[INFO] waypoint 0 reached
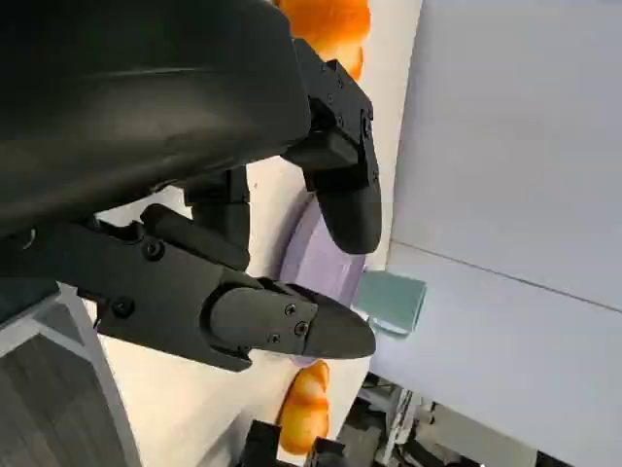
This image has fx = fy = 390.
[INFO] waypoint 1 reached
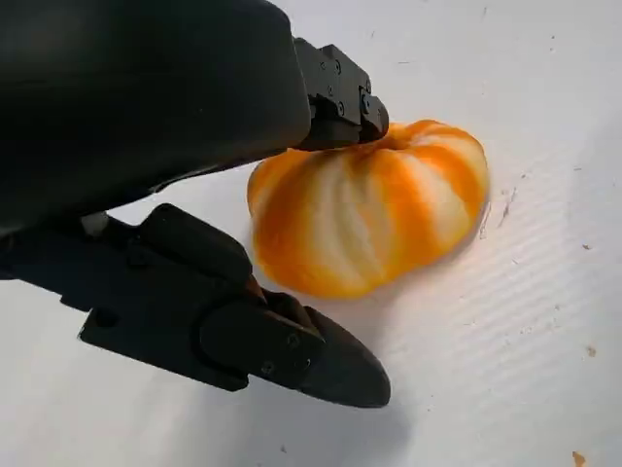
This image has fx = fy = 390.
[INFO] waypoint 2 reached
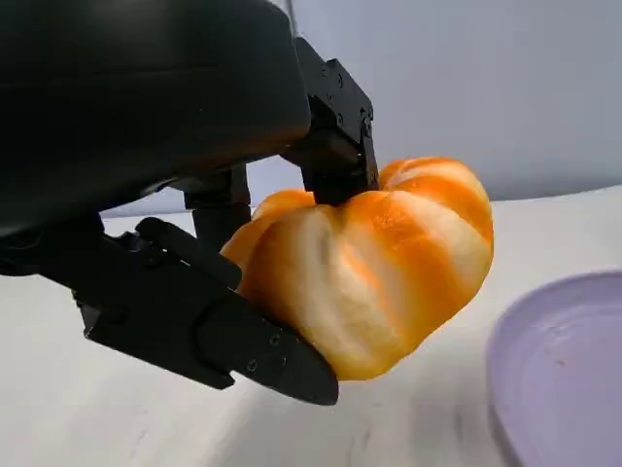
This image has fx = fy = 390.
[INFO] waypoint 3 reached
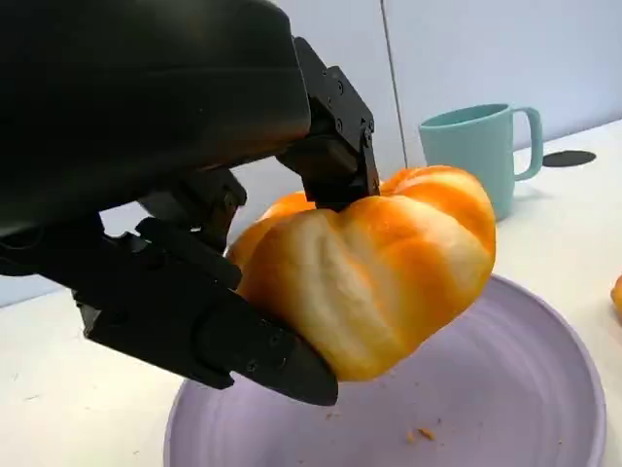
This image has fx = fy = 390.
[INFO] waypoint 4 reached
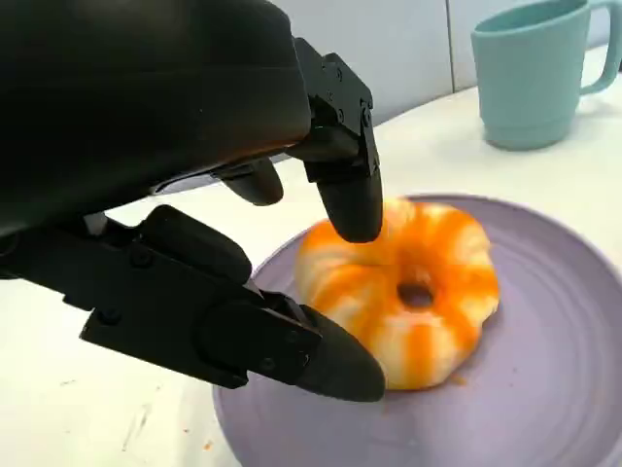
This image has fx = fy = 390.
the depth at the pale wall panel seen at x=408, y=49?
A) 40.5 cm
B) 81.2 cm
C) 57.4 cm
A

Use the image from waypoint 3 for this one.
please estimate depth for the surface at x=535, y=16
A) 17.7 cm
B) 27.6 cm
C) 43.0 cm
C

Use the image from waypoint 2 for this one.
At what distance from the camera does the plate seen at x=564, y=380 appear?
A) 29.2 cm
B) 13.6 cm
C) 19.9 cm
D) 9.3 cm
C

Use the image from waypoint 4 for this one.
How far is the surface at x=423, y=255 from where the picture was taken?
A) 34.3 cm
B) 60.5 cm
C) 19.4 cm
C

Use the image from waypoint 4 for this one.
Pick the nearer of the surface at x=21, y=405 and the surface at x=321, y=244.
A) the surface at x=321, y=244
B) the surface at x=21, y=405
A

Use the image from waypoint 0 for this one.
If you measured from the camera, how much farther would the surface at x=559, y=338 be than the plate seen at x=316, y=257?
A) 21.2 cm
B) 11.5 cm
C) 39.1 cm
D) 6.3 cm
A

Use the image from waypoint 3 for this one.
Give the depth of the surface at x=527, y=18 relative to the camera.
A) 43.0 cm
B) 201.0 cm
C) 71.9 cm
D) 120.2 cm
A

